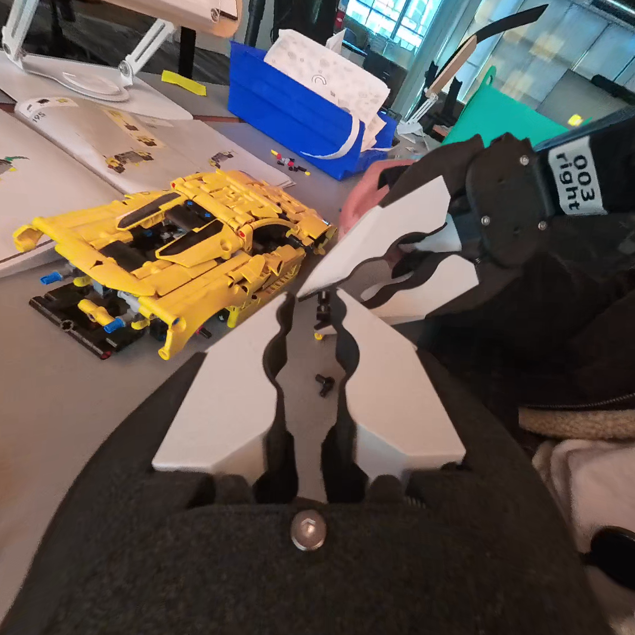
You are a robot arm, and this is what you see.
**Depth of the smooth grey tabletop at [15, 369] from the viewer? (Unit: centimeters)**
The smooth grey tabletop at [15, 369] has a depth from the camera of 16.0 cm.

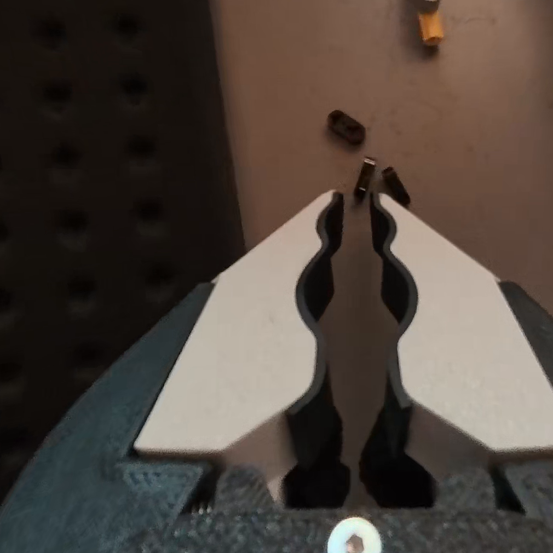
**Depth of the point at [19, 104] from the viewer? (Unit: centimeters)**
The point at [19, 104] has a depth from the camera of 15.8 cm.

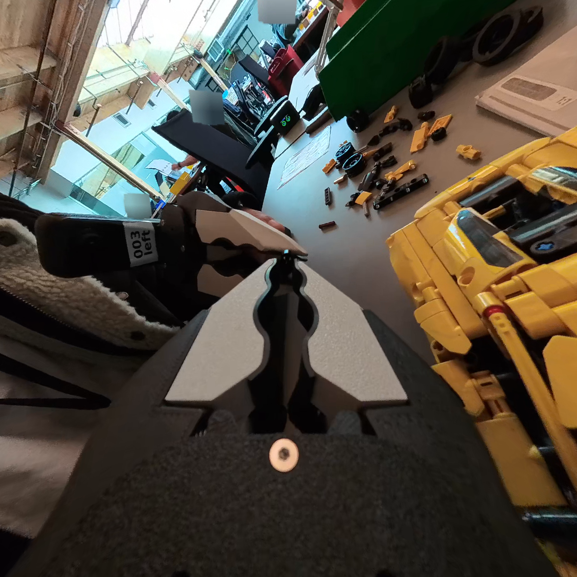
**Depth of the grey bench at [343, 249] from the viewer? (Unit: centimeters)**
The grey bench at [343, 249] has a depth from the camera of 27.0 cm.

